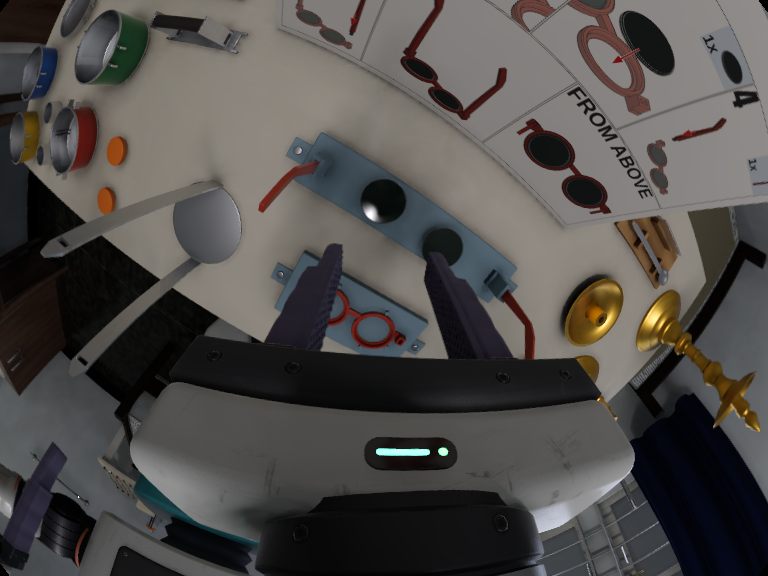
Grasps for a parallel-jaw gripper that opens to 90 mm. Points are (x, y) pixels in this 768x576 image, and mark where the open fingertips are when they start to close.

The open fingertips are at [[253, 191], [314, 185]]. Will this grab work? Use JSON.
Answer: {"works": true}

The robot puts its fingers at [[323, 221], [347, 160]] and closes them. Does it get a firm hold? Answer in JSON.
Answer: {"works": false, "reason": "misses"}

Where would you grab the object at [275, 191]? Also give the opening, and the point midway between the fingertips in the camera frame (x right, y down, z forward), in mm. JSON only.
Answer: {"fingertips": [[268, 173], [304, 188]], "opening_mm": 28, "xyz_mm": [-66, -72, 176]}

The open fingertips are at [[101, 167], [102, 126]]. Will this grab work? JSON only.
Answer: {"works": false, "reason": "misses"}

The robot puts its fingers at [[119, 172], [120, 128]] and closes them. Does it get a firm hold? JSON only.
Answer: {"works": true}

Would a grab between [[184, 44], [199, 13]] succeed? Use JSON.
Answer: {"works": true}

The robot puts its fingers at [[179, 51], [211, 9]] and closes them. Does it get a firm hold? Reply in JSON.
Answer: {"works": true}

